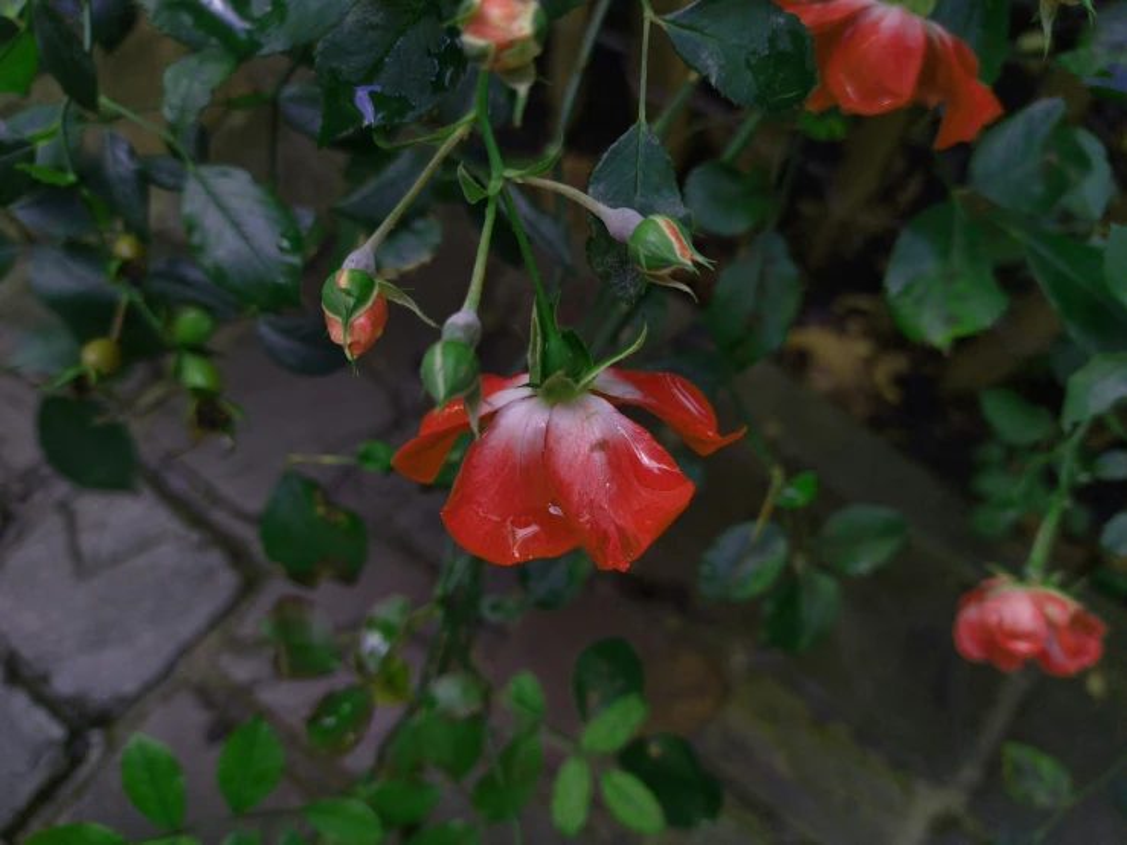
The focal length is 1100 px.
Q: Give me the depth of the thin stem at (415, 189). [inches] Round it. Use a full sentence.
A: The distance from the camera to the thin stem at (415, 189) is 7 in.
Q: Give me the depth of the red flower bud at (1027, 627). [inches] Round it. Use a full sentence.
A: The distance from the camera to the red flower bud at (1027, 627) is 12 in.
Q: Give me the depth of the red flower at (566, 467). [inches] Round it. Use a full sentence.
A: The distance from the camera to the red flower at (566, 467) is 8 in.
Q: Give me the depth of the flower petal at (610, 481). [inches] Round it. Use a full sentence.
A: The distance from the camera to the flower petal at (610, 481) is 8 in.
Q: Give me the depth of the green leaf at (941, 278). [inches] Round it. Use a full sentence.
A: The distance from the camera to the green leaf at (941, 278) is 12 in.
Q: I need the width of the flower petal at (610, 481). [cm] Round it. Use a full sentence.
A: The flower petal at (610, 481) has a width of 3 cm.
